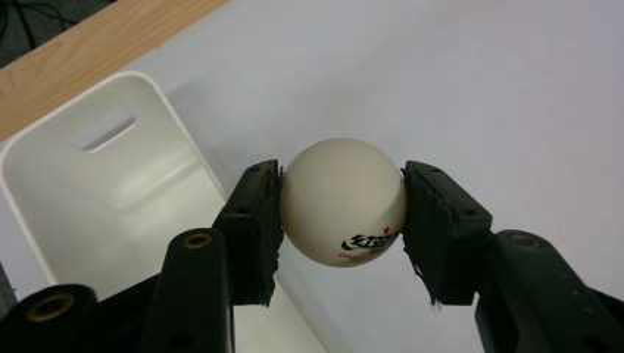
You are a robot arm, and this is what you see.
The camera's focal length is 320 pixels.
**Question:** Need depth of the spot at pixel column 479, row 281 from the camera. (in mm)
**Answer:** 75 millimeters

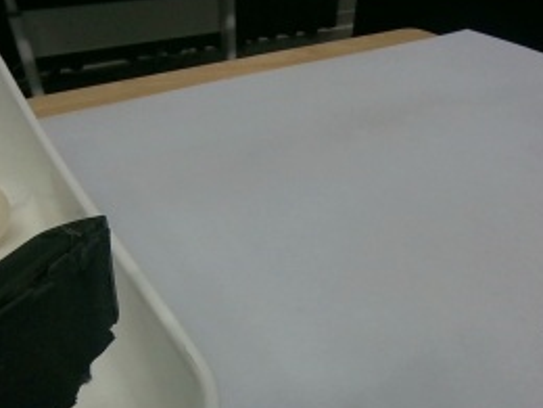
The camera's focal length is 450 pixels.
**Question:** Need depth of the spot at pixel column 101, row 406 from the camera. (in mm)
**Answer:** 183 millimeters

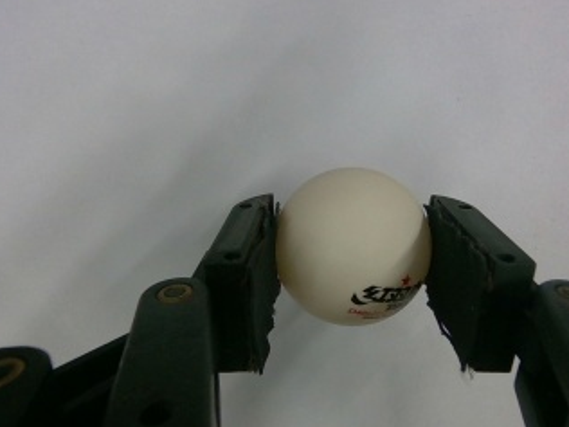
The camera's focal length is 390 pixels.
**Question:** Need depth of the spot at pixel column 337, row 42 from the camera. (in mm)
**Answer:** 162 millimeters

